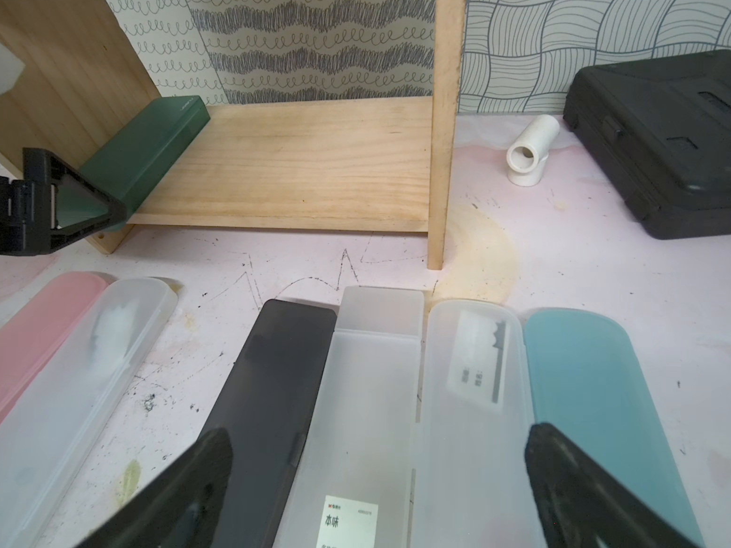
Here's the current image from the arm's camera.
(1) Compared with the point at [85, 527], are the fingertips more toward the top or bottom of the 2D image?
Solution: top
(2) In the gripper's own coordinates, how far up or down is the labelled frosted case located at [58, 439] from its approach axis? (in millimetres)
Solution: 142 mm down
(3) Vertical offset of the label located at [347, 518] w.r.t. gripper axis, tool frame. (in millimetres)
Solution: 118 mm down
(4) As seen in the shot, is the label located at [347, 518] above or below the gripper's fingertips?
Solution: below
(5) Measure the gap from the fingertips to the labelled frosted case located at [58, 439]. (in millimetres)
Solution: roughly 308 mm
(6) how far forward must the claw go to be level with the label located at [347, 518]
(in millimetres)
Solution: roughly 39 mm
